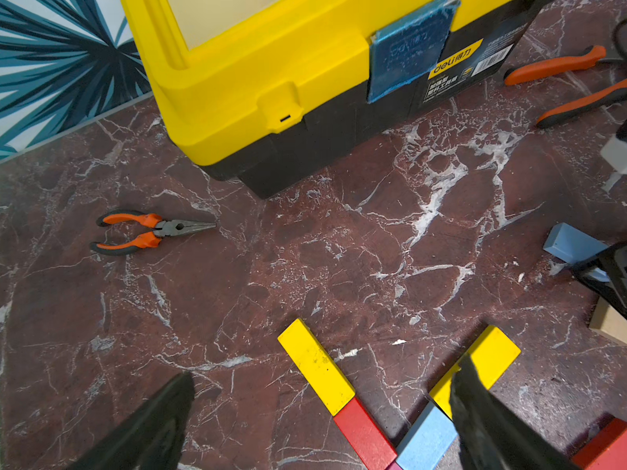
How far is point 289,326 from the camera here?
281 millimetres

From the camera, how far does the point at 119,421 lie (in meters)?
0.300

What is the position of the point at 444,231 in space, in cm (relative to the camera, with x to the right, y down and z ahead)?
(14.7, -0.4, 29.2)

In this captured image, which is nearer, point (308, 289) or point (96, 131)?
point (308, 289)

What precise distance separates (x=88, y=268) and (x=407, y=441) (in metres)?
0.414

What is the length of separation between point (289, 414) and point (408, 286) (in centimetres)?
17.8

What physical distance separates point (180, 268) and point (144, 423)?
0.925 feet

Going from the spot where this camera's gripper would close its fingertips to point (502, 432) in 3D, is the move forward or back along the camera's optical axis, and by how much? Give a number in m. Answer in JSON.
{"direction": "back", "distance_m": 0.028}

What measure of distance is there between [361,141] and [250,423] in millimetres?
319

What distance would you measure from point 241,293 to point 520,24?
15.06 inches

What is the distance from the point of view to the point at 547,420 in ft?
0.799

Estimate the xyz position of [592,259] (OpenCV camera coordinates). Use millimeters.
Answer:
(241, 19, 221)

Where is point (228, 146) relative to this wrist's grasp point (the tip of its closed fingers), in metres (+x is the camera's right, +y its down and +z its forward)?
(-0.063, -0.109, 0.094)

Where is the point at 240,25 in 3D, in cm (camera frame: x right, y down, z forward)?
(-4.5, -11.9, 16.1)

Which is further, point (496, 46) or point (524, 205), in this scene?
point (524, 205)

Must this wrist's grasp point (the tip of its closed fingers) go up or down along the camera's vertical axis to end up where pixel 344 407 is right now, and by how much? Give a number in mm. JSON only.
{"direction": "down", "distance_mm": 108}

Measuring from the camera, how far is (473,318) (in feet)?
0.886

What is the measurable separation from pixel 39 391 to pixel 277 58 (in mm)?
438

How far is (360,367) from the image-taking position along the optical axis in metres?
0.276

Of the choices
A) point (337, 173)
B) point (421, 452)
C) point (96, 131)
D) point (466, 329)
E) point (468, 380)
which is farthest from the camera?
point (96, 131)

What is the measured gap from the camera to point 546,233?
0.905 feet

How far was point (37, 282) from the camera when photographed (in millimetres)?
352

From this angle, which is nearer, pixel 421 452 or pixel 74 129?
pixel 421 452

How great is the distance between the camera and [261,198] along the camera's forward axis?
0.321m

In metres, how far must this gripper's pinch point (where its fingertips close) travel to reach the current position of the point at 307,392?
0.211

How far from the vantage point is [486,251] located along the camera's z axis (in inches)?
11.06

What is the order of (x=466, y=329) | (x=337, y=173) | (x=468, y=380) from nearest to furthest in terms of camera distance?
(x=468, y=380)
(x=466, y=329)
(x=337, y=173)
